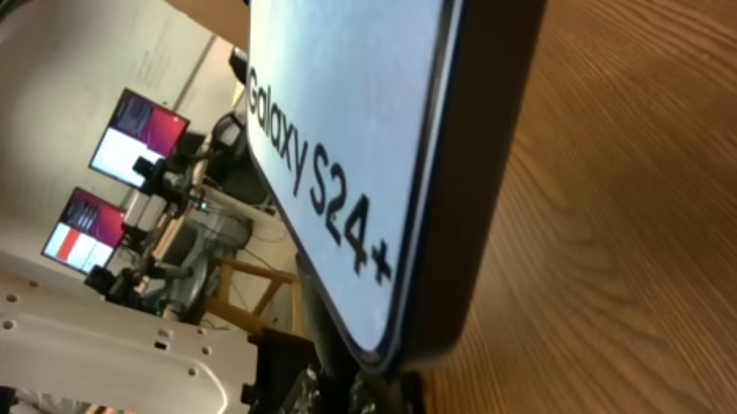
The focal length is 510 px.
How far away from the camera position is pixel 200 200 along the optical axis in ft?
7.36

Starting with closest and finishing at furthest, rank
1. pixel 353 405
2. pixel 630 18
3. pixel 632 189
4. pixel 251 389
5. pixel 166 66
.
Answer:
pixel 353 405 < pixel 251 389 < pixel 632 189 < pixel 630 18 < pixel 166 66

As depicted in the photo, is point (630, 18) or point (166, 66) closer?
point (630, 18)

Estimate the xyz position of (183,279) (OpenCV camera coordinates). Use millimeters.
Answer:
(-700, 273, 1907)

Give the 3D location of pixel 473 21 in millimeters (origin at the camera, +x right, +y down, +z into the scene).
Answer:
(7, -12, 34)

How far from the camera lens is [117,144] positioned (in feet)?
8.03

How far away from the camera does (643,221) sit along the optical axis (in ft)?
1.16

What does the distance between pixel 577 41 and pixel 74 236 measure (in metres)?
2.84

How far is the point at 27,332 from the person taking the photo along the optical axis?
295mm

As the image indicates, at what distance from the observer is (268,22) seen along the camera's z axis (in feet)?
0.29

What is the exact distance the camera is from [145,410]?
33.0cm

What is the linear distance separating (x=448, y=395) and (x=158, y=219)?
2104 mm

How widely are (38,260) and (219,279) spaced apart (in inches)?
94.24

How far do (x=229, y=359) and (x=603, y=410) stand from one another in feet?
0.80

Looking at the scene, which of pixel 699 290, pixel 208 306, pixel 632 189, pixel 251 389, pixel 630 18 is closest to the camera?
pixel 699 290

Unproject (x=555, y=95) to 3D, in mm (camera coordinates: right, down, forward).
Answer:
(179, -108, 495)

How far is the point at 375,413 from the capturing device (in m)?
0.07

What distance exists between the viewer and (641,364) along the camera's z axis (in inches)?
12.10

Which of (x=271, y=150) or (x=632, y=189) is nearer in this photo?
(x=271, y=150)

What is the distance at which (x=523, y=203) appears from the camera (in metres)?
0.46

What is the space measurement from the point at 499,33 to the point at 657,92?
42.2 centimetres

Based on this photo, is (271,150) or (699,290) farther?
(699,290)

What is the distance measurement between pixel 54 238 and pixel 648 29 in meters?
2.99
